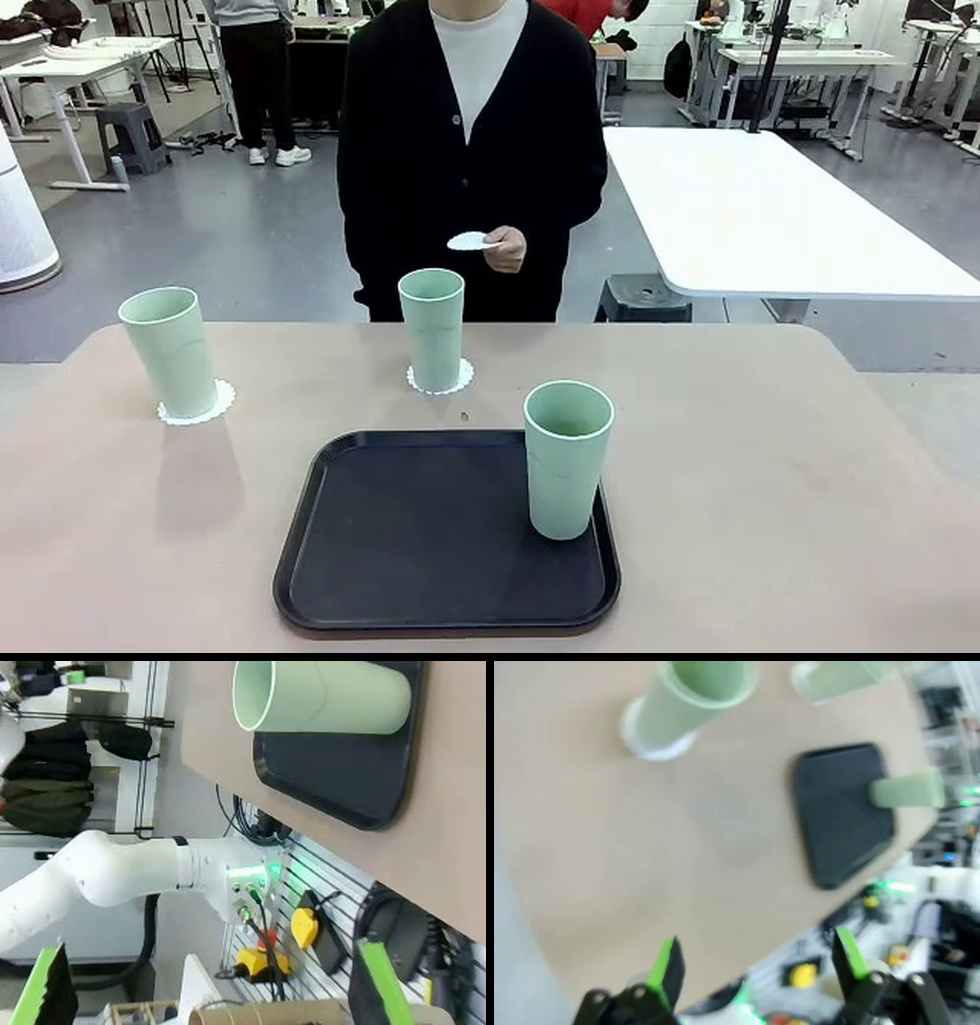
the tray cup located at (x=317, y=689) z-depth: 42.5 centimetres.
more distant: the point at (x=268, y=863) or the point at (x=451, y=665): The point at (x=268, y=863).
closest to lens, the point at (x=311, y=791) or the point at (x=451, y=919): The point at (x=451, y=919).
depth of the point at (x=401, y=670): 48.7 centimetres.
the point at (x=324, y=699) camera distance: 43.4 centimetres.
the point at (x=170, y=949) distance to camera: 416.3 centimetres.
